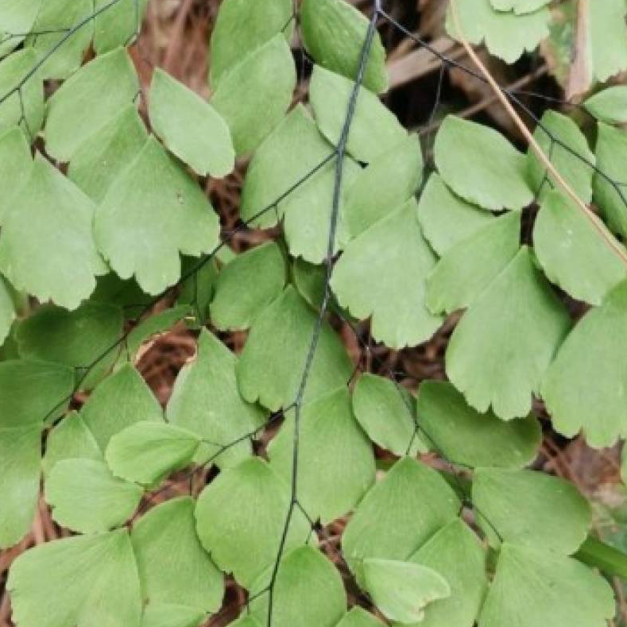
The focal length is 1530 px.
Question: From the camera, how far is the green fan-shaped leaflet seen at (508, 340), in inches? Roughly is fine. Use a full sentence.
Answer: Along the camera's viewing axis, the green fan-shaped leaflet seen at (508, 340) is 7in out.

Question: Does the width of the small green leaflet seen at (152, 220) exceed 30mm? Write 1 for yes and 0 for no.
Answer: 0

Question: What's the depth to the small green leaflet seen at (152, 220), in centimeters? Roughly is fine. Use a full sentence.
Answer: From the lens, the small green leaflet seen at (152, 220) is about 18cm away.

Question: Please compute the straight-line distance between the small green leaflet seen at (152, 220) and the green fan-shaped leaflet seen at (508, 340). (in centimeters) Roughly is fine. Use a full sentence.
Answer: The real-world distance between the small green leaflet seen at (152, 220) and the green fan-shaped leaflet seen at (508, 340) is approximately 4cm.

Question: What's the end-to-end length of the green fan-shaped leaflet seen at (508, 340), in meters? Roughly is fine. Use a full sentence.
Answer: The physical length of the green fan-shaped leaflet seen at (508, 340) comes to roughly 0.02m.

